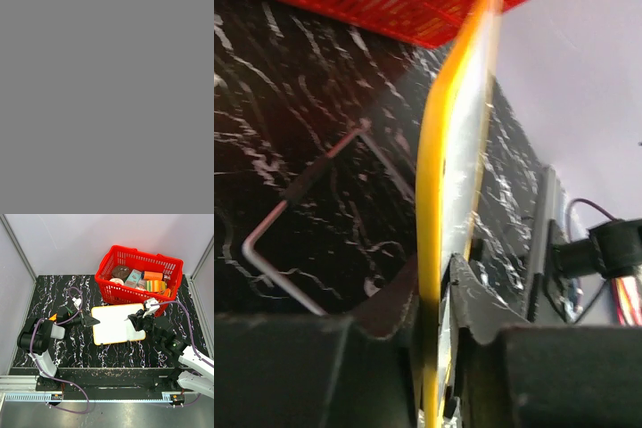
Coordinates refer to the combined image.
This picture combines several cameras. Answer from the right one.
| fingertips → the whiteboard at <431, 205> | 6.5 cm. |
